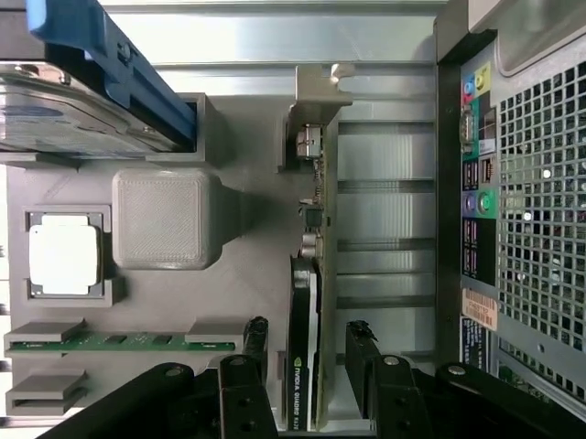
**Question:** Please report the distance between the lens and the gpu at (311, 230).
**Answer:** 182 mm

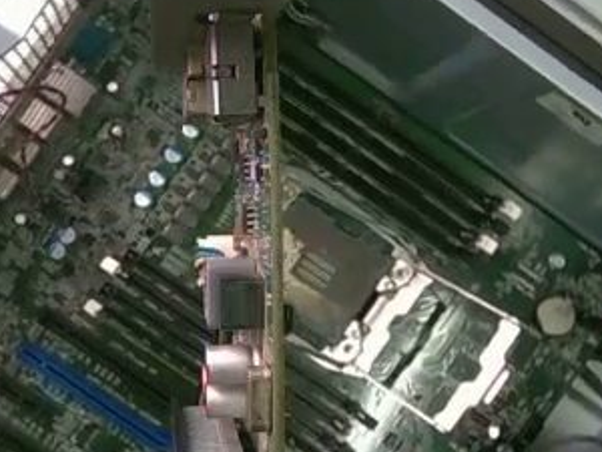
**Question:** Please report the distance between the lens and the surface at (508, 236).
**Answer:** 417 mm

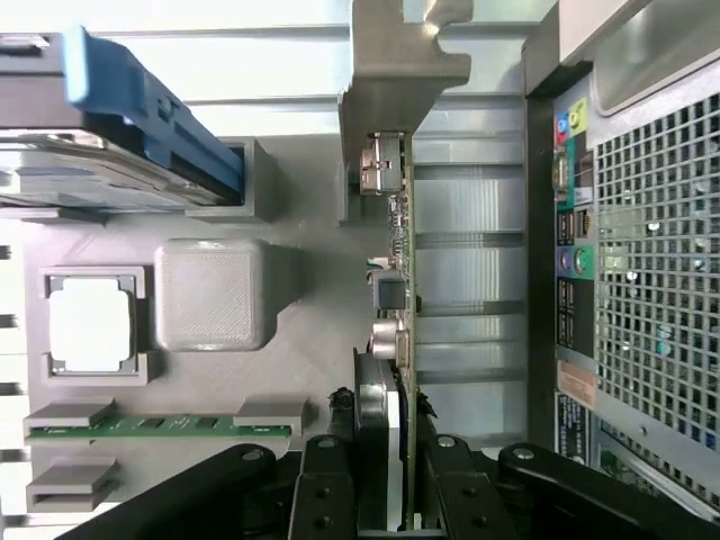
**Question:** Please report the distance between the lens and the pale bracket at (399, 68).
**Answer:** 92 mm

